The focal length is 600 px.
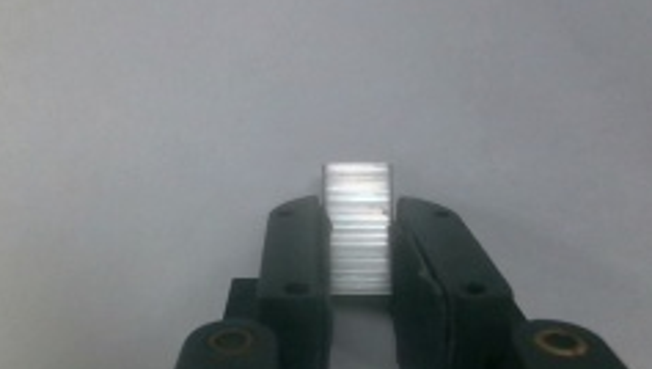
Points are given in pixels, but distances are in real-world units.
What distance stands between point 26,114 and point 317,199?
2.63 inches

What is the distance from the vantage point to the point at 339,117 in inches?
4.73

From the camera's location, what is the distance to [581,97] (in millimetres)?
120

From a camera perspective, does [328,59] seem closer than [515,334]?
No

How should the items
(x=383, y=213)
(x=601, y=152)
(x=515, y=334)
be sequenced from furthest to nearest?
(x=601, y=152) > (x=383, y=213) > (x=515, y=334)

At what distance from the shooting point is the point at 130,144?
4.71 inches

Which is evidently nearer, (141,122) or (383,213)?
(383,213)

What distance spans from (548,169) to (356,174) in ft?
0.131

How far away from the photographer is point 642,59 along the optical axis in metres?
0.122

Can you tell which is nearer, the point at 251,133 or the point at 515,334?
the point at 515,334

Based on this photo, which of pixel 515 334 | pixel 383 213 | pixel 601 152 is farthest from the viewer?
pixel 601 152

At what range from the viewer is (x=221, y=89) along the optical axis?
122 mm

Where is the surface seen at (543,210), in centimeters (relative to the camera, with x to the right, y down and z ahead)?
(4.1, 0.5, 11.4)

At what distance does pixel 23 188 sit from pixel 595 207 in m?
0.112

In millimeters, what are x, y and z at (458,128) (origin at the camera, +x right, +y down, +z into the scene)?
(26, -11, 119)

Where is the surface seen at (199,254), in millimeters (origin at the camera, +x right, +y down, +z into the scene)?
(-24, 14, 114)

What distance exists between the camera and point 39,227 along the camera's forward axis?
4.56 inches

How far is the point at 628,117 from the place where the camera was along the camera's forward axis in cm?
11.9

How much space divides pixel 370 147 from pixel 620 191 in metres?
0.048

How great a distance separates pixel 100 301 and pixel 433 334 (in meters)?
0.068

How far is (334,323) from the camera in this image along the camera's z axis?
0.334 ft

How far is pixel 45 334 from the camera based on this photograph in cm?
11.0
